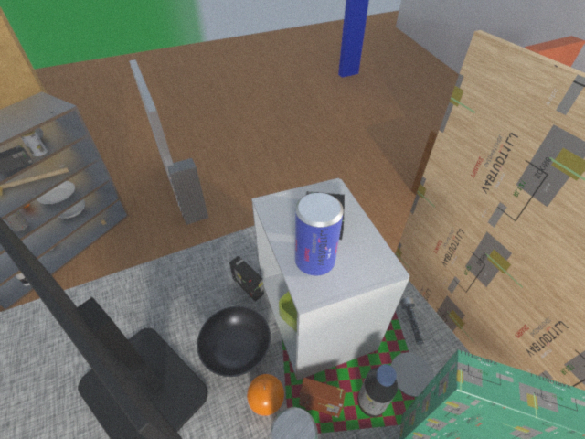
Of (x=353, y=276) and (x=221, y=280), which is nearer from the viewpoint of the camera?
(x=353, y=276)

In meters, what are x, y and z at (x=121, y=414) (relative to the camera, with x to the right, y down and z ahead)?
(-0.317, 0.361, 0.639)

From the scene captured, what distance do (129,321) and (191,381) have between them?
0.704 ft

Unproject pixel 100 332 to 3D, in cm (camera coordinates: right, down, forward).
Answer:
(-26.4, 15.5, 47.3)

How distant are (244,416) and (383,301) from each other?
345mm

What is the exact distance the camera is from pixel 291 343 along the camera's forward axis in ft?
2.414

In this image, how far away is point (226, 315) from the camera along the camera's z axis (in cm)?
75.8

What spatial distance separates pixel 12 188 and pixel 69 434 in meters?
1.636

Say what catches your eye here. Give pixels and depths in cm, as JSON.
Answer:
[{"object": "can", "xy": [317, 233], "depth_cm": 46.4}, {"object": "bowl", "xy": [233, 341], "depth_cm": 74.2}, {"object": "bottle", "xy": [377, 390], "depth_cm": 57.0}, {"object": "coaster", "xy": [411, 373], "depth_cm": 69.8}]

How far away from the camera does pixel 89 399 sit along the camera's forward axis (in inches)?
25.88

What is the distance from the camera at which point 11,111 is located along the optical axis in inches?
66.84

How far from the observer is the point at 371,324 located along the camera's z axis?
61.9 centimetres

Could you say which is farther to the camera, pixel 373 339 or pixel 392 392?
pixel 373 339

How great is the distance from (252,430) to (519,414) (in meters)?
0.441

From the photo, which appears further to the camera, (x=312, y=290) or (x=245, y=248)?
(x=245, y=248)

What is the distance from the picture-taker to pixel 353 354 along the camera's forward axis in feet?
2.296

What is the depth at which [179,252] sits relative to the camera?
91.2cm

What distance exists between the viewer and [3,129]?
158.5cm
